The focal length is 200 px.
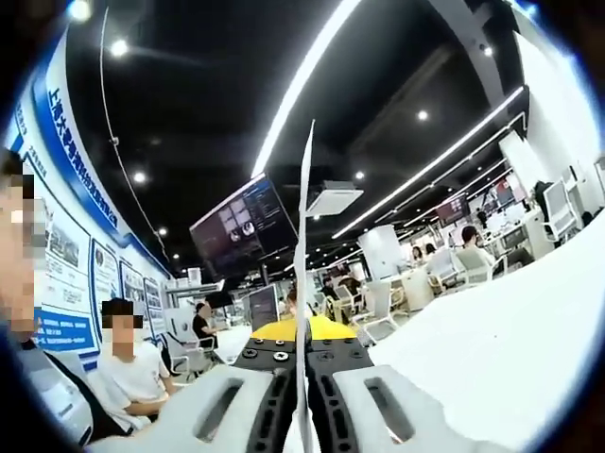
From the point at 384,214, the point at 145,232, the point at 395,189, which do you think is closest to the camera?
the point at 145,232

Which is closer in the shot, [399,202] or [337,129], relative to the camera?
[337,129]

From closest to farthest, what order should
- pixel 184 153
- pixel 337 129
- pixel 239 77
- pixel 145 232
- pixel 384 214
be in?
1. pixel 239 77
2. pixel 184 153
3. pixel 337 129
4. pixel 145 232
5. pixel 384 214

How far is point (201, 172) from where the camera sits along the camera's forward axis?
8.182ft

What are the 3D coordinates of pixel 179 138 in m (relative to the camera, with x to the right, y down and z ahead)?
(-1.458, -1.077, 1.835)

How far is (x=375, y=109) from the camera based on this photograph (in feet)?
7.483

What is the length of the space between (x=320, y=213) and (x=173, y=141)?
2.945m

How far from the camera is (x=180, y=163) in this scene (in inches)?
86.12

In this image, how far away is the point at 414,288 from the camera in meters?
3.081

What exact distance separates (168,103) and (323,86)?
170.4 cm

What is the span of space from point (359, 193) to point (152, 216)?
12.638ft

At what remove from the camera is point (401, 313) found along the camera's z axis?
3135 mm

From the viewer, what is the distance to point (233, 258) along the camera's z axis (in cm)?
93.9

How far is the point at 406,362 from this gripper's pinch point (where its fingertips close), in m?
0.555

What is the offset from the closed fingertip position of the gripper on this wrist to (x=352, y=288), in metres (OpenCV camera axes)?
(1.102, 1.281, 4.161)

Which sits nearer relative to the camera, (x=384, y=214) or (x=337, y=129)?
(x=337, y=129)

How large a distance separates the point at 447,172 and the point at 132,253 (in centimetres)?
707.8

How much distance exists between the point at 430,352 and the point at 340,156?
10.097 ft

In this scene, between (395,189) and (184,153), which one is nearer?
(184,153)

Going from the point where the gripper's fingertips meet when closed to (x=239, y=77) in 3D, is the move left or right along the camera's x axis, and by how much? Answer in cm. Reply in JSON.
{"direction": "left", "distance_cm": 63.0}

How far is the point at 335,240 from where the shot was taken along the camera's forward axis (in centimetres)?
533.3

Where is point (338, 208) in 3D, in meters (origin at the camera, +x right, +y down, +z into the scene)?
(0.714, -0.426, 3.909)

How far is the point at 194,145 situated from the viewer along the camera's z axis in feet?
6.676

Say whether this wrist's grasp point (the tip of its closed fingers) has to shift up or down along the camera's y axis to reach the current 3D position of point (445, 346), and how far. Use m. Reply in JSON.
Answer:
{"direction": "down", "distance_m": 0.299}

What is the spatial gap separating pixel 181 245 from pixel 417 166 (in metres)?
5.738

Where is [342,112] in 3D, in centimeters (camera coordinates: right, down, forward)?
(52.3, -154.2, 226.7)

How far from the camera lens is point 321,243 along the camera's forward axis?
526.3 centimetres
